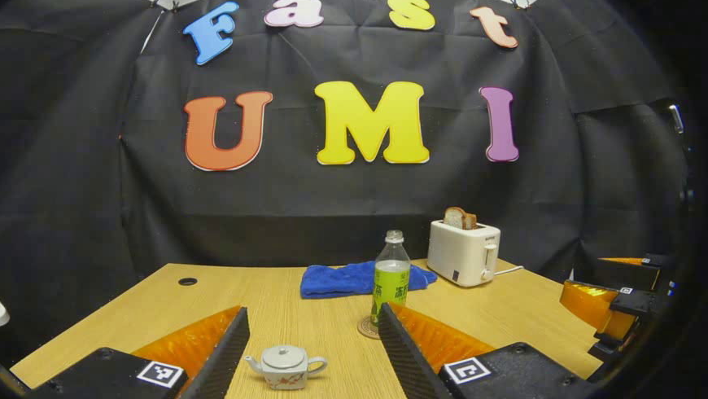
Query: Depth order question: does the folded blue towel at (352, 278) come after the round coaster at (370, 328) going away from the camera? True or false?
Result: True.
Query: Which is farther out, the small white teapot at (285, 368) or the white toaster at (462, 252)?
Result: The white toaster.
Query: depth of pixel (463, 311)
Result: Approximately 0.458 metres.
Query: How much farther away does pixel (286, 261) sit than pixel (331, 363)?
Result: Approximately 0.422 metres.
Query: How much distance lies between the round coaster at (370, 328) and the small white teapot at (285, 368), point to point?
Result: Approximately 0.213 metres.
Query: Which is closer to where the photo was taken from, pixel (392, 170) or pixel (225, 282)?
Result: Pixel (225, 282).
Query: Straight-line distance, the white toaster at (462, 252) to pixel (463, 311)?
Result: Approximately 0.165 metres.
